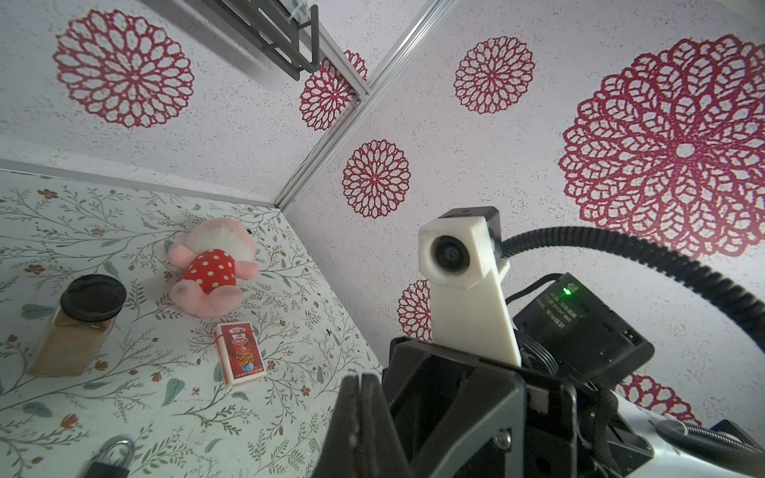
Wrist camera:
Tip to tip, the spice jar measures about 0.11 metres.
